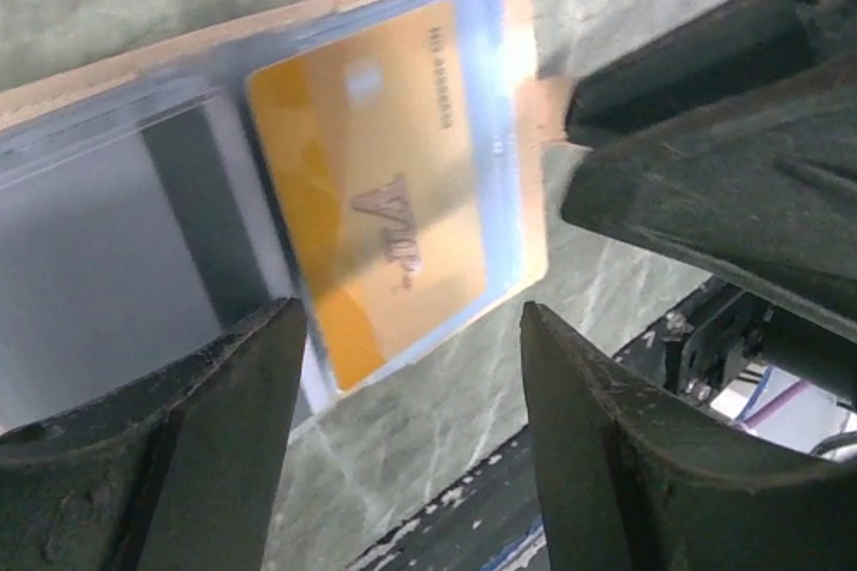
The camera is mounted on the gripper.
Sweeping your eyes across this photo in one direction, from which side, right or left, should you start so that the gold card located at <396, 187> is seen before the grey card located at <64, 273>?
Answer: right
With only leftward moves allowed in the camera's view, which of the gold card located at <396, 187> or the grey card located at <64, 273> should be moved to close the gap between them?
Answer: the gold card
